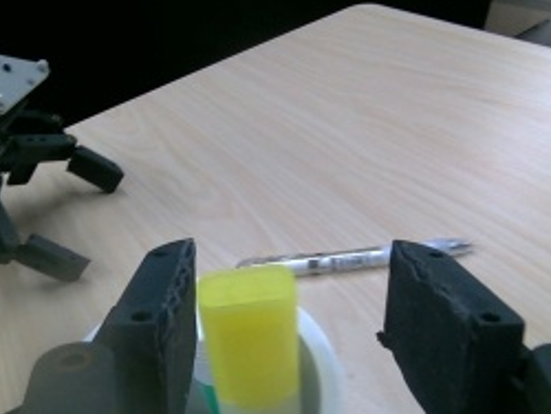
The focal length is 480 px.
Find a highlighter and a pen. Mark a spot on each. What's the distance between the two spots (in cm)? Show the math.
Highlighter: at (245, 296), depth ≈ 9.8 cm
Pen: at (307, 265), depth ≈ 28.2 cm
Offset in the image plane ≈ 3.4 cm
Depth offset = 28.2 - 9.8 = 18.4 cm
Total distance = √(offset in the image plane² + depth offset²) = √(3.4² + 18.4²) = 18.7 cm
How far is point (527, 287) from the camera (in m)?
0.26
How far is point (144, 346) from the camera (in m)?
0.07
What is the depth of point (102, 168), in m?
0.37
